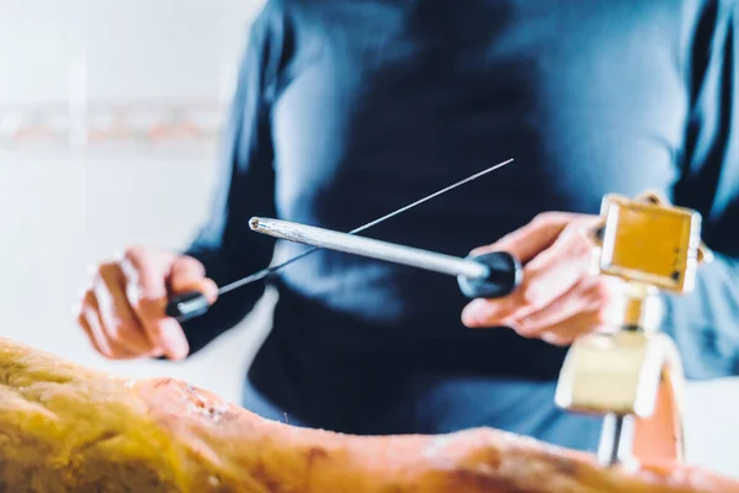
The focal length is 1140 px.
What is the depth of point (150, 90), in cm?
112.5
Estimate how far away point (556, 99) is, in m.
0.956
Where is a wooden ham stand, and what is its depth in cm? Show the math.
Position in the image: (634, 335)
Endpoints: (622, 464), (649, 192)
Size in the image = √((649 - 622)² + (464 - 192)²) = 273 px
Real size ≈ 20.0 cm
Depth = focal length · real size / size in the image = 1140 · 20.0 / 273 = 83.5 cm
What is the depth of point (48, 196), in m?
1.162
